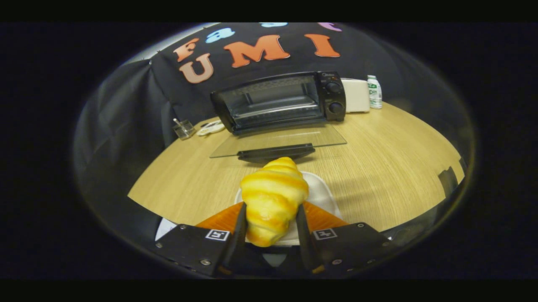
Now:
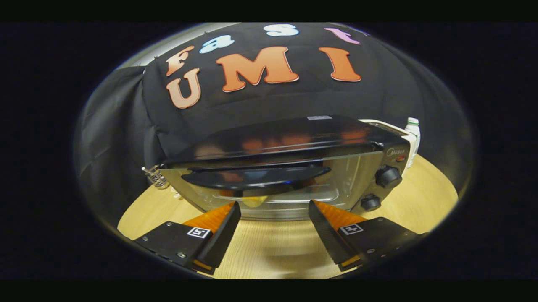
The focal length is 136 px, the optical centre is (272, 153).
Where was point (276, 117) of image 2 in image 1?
hidden
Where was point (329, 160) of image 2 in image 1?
[296, 83]
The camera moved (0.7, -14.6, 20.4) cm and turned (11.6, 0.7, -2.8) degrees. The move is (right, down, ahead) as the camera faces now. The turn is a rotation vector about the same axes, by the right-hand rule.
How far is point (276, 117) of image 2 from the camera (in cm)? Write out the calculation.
Same point in image 1: hidden, so can't triangulate
Depth ~ 65.1 cm
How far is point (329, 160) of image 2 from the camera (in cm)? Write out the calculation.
Same point in image 1: (296, 83)
Lens distortion: too large to triangulate
Depth ~ 13.0 cm
